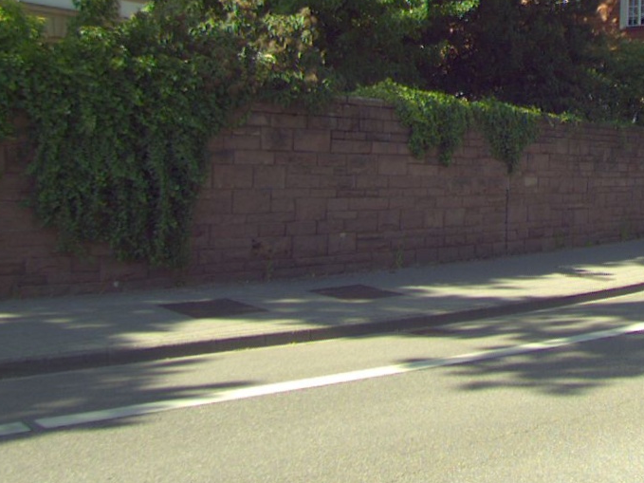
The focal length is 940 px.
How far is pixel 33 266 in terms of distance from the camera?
1072 centimetres

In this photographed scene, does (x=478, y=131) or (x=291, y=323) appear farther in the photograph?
(x=478, y=131)

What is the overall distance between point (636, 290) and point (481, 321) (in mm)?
3501

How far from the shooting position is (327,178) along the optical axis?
507 inches

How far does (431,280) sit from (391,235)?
1.54 meters

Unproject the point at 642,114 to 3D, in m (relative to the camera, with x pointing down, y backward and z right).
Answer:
(-2.73, -20.32, 7.20)

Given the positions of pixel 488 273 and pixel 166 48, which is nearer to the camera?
pixel 166 48

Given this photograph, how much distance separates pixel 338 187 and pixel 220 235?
192 cm

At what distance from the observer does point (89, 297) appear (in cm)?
1056

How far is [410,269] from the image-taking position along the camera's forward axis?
44.0ft

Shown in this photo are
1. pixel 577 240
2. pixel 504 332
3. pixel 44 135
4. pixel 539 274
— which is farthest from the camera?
pixel 577 240

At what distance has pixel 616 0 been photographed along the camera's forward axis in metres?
28.7

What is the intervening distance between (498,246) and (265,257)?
16.1 ft

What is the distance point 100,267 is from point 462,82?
10.3 meters

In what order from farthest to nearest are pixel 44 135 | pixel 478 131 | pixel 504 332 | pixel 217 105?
pixel 478 131 > pixel 217 105 > pixel 44 135 > pixel 504 332

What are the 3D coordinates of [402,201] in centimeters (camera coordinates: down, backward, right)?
(-57, -1386, 121)

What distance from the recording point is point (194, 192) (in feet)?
37.0

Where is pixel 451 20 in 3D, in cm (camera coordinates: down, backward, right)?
(-436, -1896, 268)

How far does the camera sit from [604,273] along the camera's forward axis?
13.5 metres

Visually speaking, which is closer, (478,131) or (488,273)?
(488,273)

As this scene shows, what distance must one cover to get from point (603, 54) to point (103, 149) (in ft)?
42.2

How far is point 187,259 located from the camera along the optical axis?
1136 cm

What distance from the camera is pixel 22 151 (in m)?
10.5
